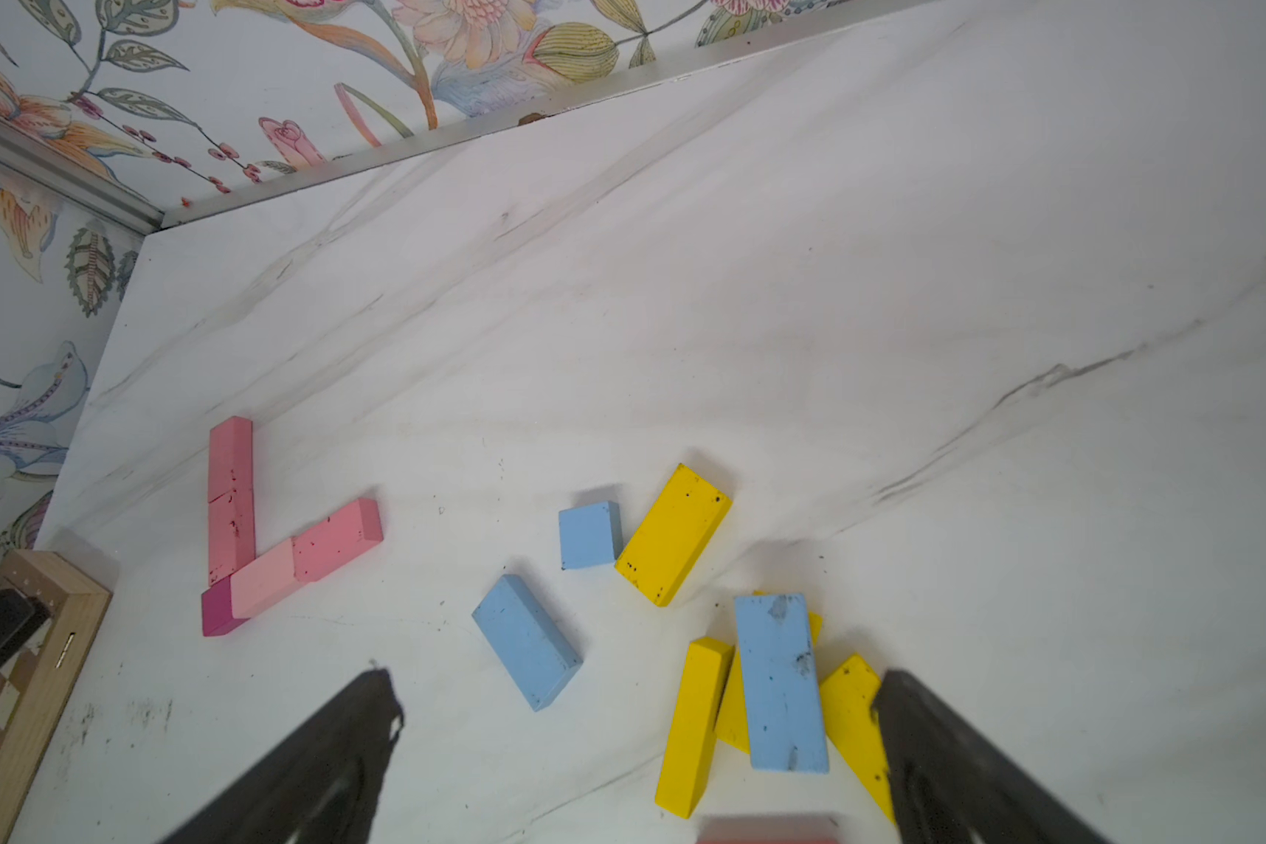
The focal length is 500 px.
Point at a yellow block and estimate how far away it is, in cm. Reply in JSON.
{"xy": [663, 550], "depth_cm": 24.4}
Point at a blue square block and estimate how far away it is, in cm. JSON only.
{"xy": [589, 525], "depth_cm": 26.2}
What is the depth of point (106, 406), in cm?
49.5
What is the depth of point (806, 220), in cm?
28.0
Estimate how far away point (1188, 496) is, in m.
0.193
